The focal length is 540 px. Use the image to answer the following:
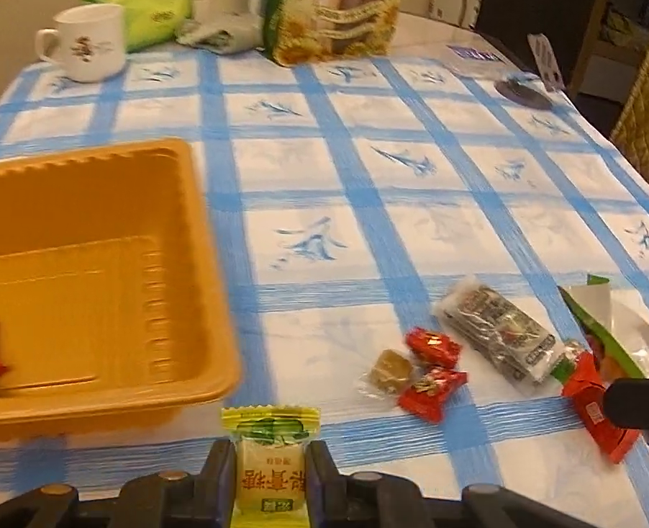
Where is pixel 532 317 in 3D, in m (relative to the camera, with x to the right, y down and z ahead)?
(0.154, 0.036, 0.374)

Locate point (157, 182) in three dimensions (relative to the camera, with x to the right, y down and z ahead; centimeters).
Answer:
(-11.5, -5.9, 36.1)

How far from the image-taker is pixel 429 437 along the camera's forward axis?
28.9 centimetres

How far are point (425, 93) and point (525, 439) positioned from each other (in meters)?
0.479

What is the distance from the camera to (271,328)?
33.3 centimetres

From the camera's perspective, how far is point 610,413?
176 millimetres

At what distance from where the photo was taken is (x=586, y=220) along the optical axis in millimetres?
490

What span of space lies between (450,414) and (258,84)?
0.453 meters

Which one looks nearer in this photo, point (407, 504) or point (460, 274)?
point (407, 504)

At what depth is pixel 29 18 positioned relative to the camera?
1.168 metres

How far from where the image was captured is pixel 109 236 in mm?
369

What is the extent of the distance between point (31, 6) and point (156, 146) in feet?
3.894

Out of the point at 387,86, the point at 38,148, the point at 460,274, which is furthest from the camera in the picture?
the point at 387,86

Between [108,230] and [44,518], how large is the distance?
32.2 centimetres

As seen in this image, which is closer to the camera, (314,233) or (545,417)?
(545,417)

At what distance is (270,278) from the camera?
1.203 feet

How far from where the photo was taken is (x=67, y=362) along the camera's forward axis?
0.950 feet

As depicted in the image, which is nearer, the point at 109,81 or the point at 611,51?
the point at 109,81

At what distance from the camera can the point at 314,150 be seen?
50.4cm

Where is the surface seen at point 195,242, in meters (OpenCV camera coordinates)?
(-0.070, -0.012, 0.286)

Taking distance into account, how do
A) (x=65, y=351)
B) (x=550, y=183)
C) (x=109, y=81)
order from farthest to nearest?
(x=109, y=81) > (x=550, y=183) > (x=65, y=351)

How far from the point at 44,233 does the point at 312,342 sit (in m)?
0.209

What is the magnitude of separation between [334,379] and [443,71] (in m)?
0.564
